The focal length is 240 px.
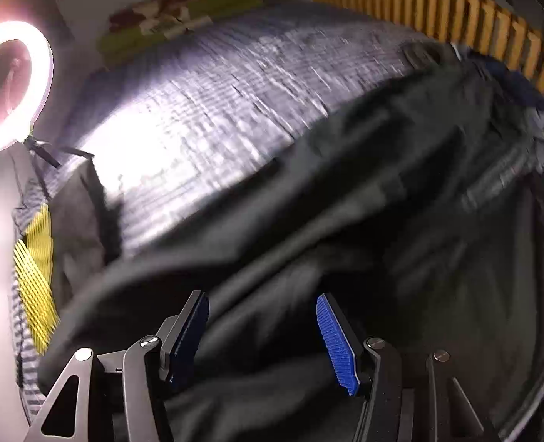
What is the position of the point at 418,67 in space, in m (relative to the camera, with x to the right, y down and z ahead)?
(0.321, -0.338, 0.363)

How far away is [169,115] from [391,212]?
0.410 meters

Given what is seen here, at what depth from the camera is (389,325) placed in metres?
0.178

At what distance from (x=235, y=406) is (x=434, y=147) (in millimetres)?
375

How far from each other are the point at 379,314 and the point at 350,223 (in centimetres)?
9.4

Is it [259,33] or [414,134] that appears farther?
[259,33]

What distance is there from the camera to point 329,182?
25.5cm

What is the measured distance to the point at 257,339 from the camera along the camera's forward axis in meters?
0.185

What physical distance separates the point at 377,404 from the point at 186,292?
20.3 cm

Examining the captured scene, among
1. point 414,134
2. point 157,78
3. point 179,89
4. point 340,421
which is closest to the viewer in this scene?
point 340,421

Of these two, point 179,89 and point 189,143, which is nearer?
point 189,143

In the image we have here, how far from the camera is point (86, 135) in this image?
0.481 meters

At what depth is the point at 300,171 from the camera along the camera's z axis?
10.66 inches

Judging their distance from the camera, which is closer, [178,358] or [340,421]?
[178,358]

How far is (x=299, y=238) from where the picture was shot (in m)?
0.232

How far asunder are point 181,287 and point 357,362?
188 mm

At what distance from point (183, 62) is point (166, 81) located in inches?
4.67

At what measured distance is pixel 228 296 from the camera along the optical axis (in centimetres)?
21.4

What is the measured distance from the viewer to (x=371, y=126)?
28.8 centimetres

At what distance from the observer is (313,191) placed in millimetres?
251

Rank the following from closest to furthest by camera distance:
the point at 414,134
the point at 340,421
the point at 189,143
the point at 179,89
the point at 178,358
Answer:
1. the point at 178,358
2. the point at 340,421
3. the point at 414,134
4. the point at 189,143
5. the point at 179,89

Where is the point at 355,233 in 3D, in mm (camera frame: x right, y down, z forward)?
(82, 11, 224)

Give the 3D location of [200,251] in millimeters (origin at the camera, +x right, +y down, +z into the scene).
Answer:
(-73, 32, 235)
